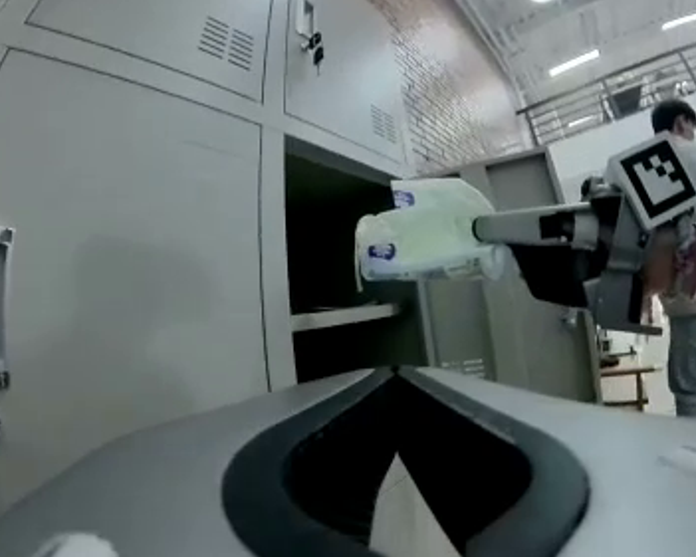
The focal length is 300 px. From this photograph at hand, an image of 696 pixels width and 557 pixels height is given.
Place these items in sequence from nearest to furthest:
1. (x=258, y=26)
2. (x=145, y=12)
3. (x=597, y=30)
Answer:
1. (x=145, y=12)
2. (x=258, y=26)
3. (x=597, y=30)

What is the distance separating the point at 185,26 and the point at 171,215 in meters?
0.220

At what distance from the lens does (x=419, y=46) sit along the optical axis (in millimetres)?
1717

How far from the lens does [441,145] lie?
1638mm

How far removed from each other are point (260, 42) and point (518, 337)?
55.5 cm

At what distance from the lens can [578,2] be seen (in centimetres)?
287.2

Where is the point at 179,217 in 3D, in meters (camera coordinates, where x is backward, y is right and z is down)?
(-0.242, -0.146, -0.049)

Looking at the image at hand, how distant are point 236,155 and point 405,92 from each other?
1.538m

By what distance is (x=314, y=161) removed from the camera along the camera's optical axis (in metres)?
0.387

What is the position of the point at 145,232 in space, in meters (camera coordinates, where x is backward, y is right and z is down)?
(-0.221, -0.164, -0.032)

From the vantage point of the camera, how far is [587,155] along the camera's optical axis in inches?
132.98

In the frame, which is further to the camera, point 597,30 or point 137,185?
point 597,30

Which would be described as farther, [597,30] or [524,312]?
[597,30]

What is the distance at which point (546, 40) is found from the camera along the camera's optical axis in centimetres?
373.4

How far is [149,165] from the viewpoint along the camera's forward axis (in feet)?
0.737

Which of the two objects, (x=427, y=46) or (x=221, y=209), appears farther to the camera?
(x=427, y=46)

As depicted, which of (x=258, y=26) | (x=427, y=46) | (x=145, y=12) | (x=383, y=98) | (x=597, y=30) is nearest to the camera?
(x=145, y=12)

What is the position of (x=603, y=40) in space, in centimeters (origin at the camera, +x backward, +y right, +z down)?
(-346.1, 501.2, -459.3)

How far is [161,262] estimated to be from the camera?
22.9cm

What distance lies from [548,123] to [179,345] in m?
5.640

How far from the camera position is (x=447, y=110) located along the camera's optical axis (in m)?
1.831

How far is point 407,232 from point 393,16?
6.943 ft

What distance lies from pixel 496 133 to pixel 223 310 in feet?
11.202
